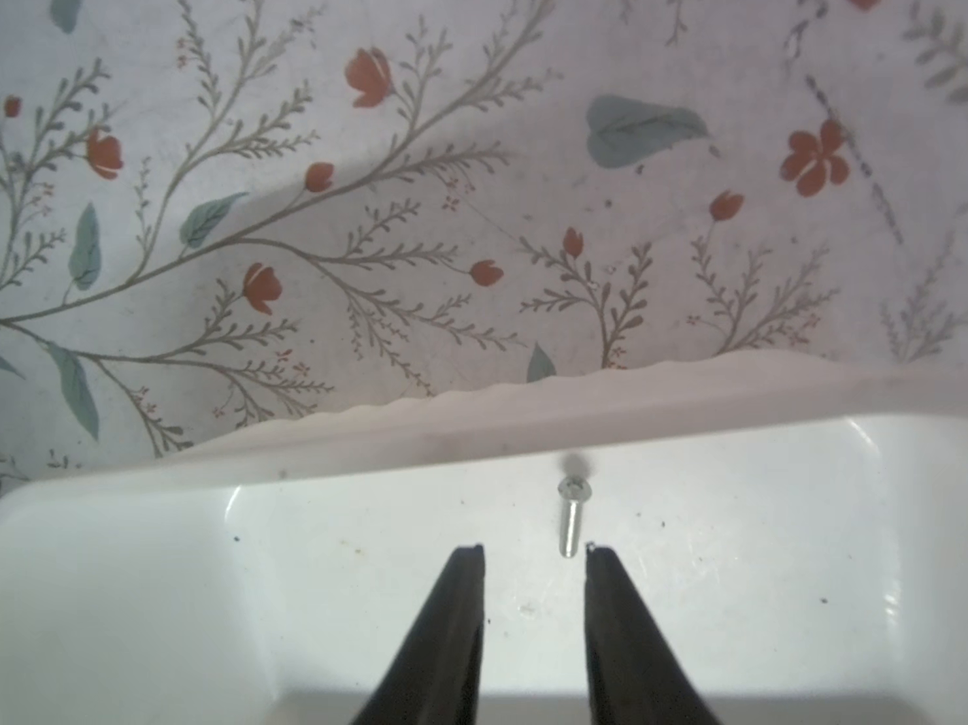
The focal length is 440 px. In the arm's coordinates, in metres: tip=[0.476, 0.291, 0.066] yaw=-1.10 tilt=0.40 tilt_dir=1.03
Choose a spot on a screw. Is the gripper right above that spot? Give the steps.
Screw: pixel (574, 489)
Going straight down, the gripper lands at: (564, 485)
Error right in the image: about 0.004 m
Error up in the image: about -0.002 m
Image right, in the arm's axes = (cos(yaw), sin(yaw)) = (cos(-1.10), sin(-1.10)) = (0.454, -0.891)
Image up, in the arm's axes = (-sin(yaw), cos(yaw)) = (0.891, 0.454)
Move = error right * image right + error up * image up = 0.004 * (0.454, -0.891) + (-0.002) * (0.891, 0.454) = (0.000, -0.004) m
New position = tip + move = (0.476, 0.291) + (0.000, -0.004) = (0.476, 0.287) m
Length of the move = sqrt(0.000^2 + (-0.004)^2) = 0.004 m
Lined up (within 0.02 m)? 0.004 < 0.02, so yes
